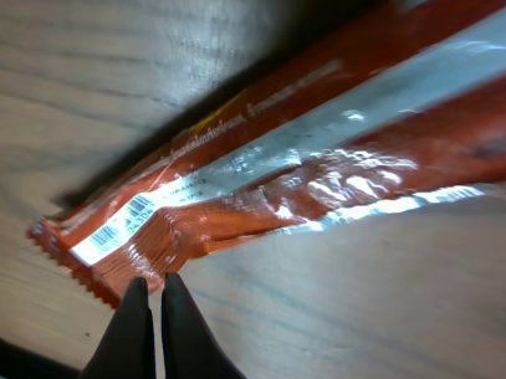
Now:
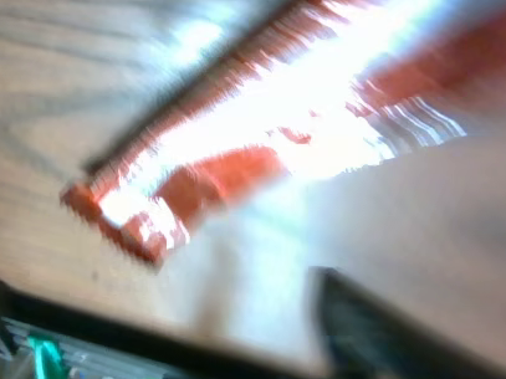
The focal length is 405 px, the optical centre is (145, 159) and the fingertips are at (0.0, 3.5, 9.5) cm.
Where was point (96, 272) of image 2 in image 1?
[88, 333]
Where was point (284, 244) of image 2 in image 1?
[287, 316]
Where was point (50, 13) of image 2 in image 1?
[40, 66]
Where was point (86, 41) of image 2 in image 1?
[76, 97]
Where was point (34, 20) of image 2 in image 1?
[24, 73]
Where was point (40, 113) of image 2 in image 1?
[30, 166]
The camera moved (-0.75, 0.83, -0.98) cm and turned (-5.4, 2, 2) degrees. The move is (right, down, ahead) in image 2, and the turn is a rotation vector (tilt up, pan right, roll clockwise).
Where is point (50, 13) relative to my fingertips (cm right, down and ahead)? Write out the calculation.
Match in image 1: (40, 66)
Lens distortion: small
With the camera's turn undone = (40, 66) rotated by (5.4, -2, -2) degrees = (18, 28)
Shift in x = 18 - 50 = -32 px
Pixels from centre = 18 - 145 = -127 px
Depth = (focal length · move right - pixels from centre · move ahead) / shift = (405 · (-0.75) - (-127) · (-0.98)) / (-32) = (-303.75 - 124.46) / (-32) = -428.21 / (-32) = 13.4 cm
Right of the camera = (x - centre x) · depth / focal length = (50 - 145) · 13.4 / 405 = -3.1 cm
Down from the camera = (y - centre y) · depth / focal length = (13 - 159) · 13.4 / 405 = -4.8 cm
From the fingertips = (right, down, depth) - fingertips = (-3.1, -4.8, 13.4) - (0.0, 3.5, 9.5) = (-3.1, -8.3, 3.9) cm
Between the fingers? no
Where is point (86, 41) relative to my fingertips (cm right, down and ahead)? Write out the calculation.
Match in image 1: (76, 97)
Lens distortion: small
With the camera's turn undone = (76, 97) rotated by (5.4, -2, -2) degrees = (57, 59)
Shift in x = 57 - 86 = -29 px
Pixels from centre = 57 - 145 = -88 px
Depth = (focal length · move right - pixels from centre · move ahead) / shift = (405 · (-0.75) - (-88) · (-0.98)) / (-29) = (-303.75 - 86.24) / (-29) = -389.99 / (-29) = 13.4 cm
Right of the camera = (x - centre x) · depth / focal length = (86 - 145) · 13.4 / 405 = -2.0 cm
Down from the camera = (y - centre y) · depth / focal length = (41 - 159) · 13.4 / 405 = -3.9 cm
From the fingertips = (right, down, depth) - fingertips = (-2.0, -3.9, 13.4) - (0.0, 3.5, 9.5) = (-2.0, -7.4, 3.9) cm
Between the fingers? no
